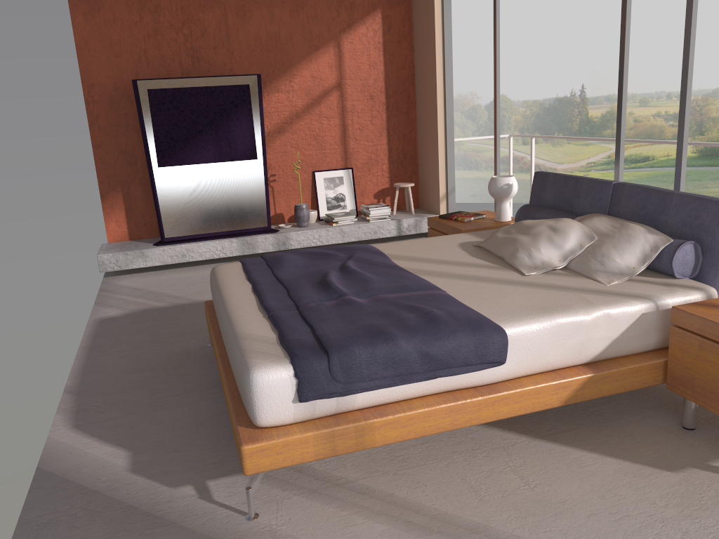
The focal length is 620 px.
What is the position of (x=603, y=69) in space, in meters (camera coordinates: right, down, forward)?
(8.24, -6.74, 21.02)

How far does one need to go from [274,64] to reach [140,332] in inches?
134

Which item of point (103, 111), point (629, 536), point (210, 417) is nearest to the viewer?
point (629, 536)

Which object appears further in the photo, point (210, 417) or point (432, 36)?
point (432, 36)

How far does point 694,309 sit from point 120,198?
5.46m

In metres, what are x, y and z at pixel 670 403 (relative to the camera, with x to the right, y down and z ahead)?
(1.51, 0.65, 3.02)

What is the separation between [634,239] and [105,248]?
4954 millimetres

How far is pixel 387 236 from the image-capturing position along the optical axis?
265 inches

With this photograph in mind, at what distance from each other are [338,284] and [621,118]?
236 cm

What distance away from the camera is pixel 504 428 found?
113 inches

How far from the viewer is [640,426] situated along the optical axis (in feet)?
9.28

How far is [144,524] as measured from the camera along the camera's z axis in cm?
235

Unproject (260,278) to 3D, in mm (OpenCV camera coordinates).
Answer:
(-556, 49, 3483)

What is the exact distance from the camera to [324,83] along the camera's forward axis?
22.1ft

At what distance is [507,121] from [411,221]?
56.6 ft

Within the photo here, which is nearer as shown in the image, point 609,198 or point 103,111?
point 609,198

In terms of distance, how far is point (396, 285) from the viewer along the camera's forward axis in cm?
315

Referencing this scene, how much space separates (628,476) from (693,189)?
21366 millimetres

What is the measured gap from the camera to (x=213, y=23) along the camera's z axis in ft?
20.6

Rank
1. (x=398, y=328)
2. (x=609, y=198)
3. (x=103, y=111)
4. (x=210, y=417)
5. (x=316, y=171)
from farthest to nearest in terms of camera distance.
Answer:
(x=316, y=171)
(x=103, y=111)
(x=609, y=198)
(x=210, y=417)
(x=398, y=328)

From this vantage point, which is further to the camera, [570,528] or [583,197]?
[583,197]

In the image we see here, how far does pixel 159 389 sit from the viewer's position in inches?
139

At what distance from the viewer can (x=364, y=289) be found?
309cm
